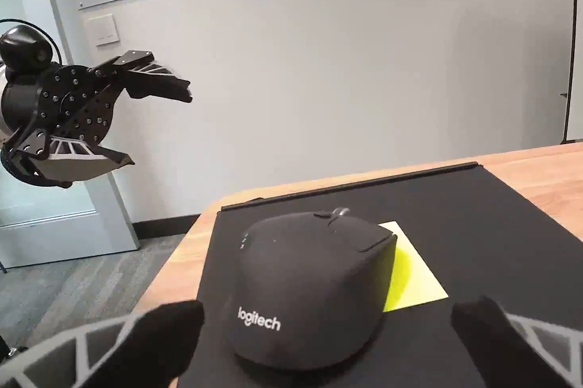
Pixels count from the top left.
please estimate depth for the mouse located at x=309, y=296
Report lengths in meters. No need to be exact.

From where the picture was taken, the mouse located at x=309, y=296 is about 0.14 meters away.

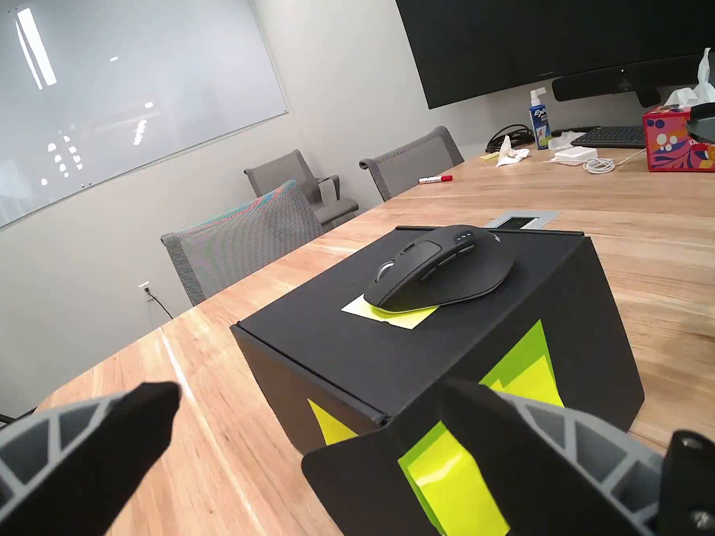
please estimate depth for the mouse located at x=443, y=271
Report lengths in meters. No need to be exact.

From where the picture was taken, the mouse located at x=443, y=271 is about 0.27 meters away.

